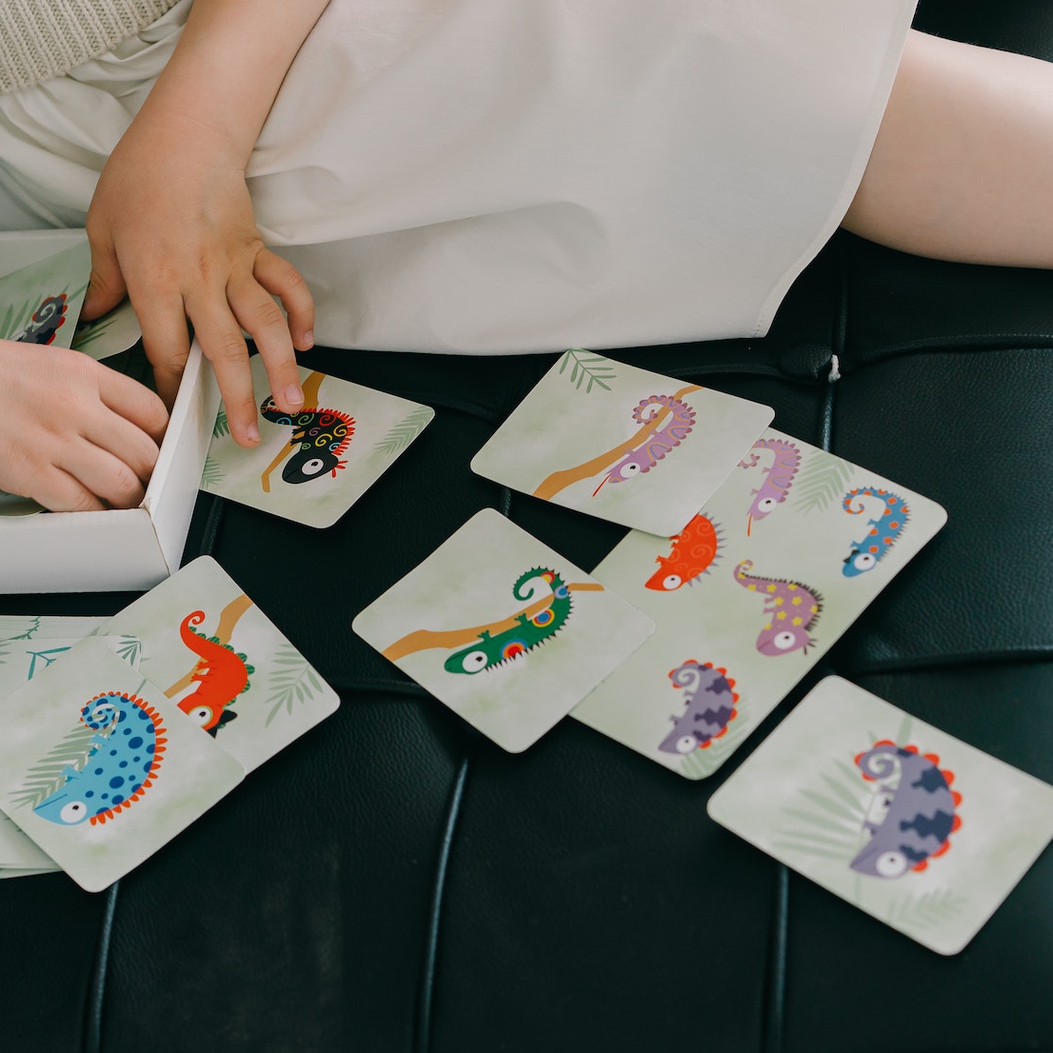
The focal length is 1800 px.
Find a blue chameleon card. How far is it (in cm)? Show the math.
Position in the image: (892, 812)
Edges: (746, 761), (1031, 864)
Size in pixels = sqrt((1031 - 746)**2 + (864 - 761)**2) = 303 px
Actual size ~ 9.4 cm
Distance = focal length * actual size / size in pixels = 1800 * 9.4 / 303 = 55.8 cm
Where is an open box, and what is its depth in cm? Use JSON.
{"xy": [41, 534], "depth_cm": 63.5}
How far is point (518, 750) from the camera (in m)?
0.596
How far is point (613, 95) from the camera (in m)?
0.655
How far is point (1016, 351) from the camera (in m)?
0.662
